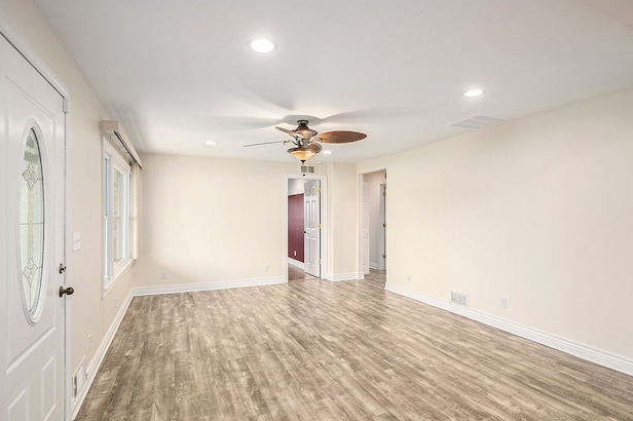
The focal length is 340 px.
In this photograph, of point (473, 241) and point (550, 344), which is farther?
point (473, 241)

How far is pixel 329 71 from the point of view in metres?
2.64

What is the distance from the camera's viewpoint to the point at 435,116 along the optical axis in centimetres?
384

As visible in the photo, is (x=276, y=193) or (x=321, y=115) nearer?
(x=321, y=115)

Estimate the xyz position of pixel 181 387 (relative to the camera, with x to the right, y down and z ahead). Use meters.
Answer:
(-1.08, 1.42, 2.72)

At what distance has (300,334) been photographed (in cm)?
397

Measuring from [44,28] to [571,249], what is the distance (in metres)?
4.61

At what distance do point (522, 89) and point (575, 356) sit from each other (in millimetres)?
2627

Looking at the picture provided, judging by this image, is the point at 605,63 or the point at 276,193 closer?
the point at 605,63

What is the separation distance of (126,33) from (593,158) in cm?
405

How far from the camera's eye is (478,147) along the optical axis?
4.52 metres

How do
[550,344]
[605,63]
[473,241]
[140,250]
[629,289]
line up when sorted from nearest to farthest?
[605,63] < [629,289] < [550,344] < [473,241] < [140,250]

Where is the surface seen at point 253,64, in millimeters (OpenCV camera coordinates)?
(-463, -1072, 2508)

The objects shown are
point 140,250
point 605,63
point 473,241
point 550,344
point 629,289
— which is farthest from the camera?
point 140,250

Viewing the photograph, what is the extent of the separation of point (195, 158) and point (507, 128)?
4967 mm

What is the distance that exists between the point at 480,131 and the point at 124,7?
4118 mm

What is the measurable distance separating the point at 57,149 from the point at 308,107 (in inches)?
85.9

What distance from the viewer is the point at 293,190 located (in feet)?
32.3

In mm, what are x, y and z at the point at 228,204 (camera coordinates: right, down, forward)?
(-1668, -106, 6478)

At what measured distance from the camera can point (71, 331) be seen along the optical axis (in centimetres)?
227

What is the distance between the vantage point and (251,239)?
6.66 metres

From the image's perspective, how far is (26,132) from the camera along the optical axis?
1.64 metres

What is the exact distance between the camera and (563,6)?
6.00ft
